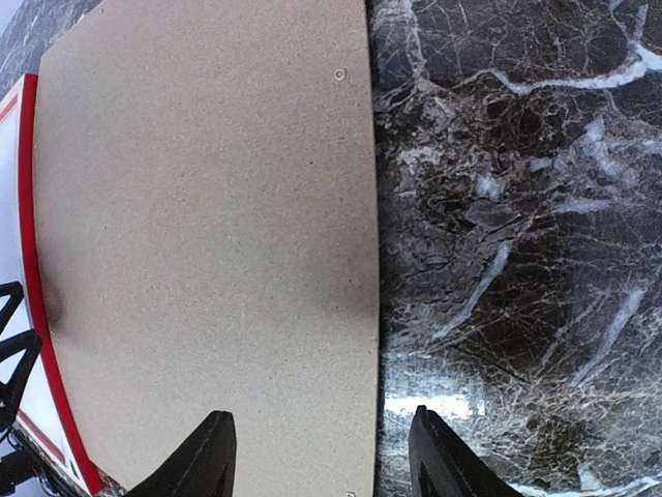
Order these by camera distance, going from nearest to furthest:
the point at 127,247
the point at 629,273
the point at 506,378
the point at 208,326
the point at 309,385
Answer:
the point at 629,273, the point at 506,378, the point at 309,385, the point at 208,326, the point at 127,247

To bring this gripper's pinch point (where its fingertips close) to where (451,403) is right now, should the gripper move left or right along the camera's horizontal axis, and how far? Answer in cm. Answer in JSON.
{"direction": "right", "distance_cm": 4.9}

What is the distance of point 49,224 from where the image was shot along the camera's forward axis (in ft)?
0.782

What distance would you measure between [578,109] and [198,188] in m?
0.158

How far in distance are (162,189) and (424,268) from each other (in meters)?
0.132

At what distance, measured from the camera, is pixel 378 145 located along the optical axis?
120 millimetres

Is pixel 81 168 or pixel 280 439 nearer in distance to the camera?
pixel 280 439

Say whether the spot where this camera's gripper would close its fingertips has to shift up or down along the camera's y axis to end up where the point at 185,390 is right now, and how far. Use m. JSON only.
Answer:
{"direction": "down", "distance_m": 0.028}

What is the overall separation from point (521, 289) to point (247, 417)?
0.450ft

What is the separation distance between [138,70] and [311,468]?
0.234 m

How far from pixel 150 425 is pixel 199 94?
20.8cm

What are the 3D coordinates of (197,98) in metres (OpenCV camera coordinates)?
(-0.060, -0.072, 0.152)

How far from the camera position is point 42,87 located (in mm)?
235

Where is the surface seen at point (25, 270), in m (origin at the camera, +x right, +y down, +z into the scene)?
(-0.276, 0.020, 0.250)

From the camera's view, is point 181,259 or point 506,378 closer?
point 506,378

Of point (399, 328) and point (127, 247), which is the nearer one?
point (399, 328)

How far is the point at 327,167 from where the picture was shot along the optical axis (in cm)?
12.5

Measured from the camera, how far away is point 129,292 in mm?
190

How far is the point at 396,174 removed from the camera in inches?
4.68

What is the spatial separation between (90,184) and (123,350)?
0.112m

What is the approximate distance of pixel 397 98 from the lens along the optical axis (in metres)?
0.115

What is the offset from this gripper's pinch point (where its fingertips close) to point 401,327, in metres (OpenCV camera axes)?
(0.029, -0.023, 0.031)

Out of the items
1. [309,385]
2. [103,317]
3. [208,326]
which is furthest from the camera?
[103,317]

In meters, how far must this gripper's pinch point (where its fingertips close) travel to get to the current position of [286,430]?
0.069

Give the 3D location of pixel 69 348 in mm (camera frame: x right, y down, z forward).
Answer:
(-219, 86, 246)

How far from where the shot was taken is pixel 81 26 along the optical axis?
0.200m

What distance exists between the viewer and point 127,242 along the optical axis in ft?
0.607
